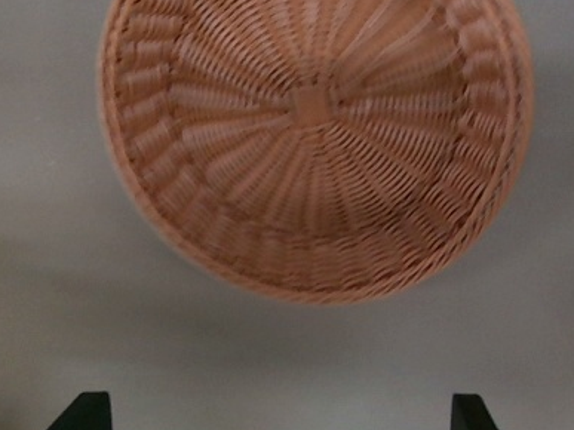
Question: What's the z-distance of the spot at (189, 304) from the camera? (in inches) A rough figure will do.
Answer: Roughly 21 inches.

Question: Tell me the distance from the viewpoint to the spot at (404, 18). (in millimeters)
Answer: Roughly 389 millimeters.

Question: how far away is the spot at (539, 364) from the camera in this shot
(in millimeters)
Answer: Roughly 500 millimeters.

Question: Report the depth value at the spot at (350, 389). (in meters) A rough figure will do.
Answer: Roughly 0.54 meters.

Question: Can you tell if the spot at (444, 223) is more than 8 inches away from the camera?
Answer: Yes.

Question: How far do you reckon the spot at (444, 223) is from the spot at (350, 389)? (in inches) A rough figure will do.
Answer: Roughly 8 inches.

